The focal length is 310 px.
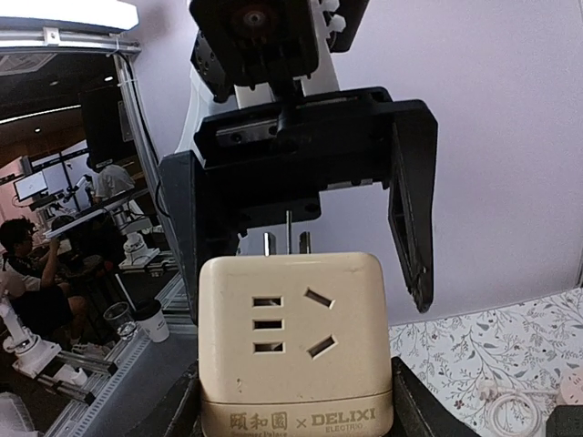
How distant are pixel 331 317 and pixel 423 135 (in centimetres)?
8.6

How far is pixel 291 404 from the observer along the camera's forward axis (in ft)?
0.235

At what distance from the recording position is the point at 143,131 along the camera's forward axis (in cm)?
62.6

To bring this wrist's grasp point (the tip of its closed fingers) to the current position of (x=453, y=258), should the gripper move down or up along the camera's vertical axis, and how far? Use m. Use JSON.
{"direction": "down", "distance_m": 0.039}

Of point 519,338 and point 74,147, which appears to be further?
point 74,147

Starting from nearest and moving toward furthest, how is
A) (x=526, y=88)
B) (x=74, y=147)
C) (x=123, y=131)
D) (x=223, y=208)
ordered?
(x=223, y=208), (x=526, y=88), (x=123, y=131), (x=74, y=147)

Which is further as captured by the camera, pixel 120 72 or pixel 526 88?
pixel 120 72

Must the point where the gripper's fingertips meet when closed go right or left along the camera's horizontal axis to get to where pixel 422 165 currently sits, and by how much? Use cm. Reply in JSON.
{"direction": "right", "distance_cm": 5.1}

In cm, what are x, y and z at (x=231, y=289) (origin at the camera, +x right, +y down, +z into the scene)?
(-1.7, 2.0, 8.4)

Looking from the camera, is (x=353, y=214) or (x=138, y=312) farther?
(x=138, y=312)

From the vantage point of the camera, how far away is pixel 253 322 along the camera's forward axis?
0.081 metres

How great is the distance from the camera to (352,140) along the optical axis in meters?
0.141

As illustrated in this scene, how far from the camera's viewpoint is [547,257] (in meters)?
0.570

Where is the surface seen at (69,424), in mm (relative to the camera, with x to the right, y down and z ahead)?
(-523, 487, 480)

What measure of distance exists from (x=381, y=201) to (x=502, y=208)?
273mm

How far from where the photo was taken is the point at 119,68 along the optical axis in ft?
1.843

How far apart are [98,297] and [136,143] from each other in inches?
84.00

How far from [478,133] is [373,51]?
10.10 inches

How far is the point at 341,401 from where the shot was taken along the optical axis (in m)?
0.072

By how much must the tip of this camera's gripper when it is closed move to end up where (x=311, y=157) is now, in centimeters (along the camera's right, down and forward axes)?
(0.8, -8.1, 5.7)

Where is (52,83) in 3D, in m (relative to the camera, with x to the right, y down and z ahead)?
(-3.251, -1.805, 3.051)

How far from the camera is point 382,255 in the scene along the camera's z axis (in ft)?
2.131

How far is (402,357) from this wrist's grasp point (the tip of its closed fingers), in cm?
55.9

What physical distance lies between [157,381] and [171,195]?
0.677 m

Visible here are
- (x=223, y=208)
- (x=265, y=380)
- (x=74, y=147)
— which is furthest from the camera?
(x=74, y=147)

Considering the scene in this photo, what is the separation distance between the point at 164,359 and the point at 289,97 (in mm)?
758

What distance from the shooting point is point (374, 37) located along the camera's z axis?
0.488 m
